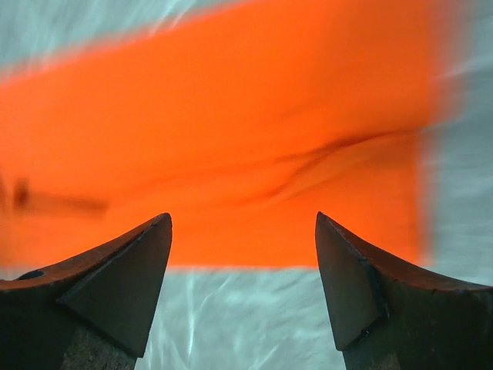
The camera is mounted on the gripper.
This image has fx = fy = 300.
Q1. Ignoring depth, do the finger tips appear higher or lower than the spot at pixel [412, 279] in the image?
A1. higher

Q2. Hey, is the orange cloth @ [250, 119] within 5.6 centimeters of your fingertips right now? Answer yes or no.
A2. no

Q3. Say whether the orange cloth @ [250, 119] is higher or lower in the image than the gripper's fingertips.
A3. higher

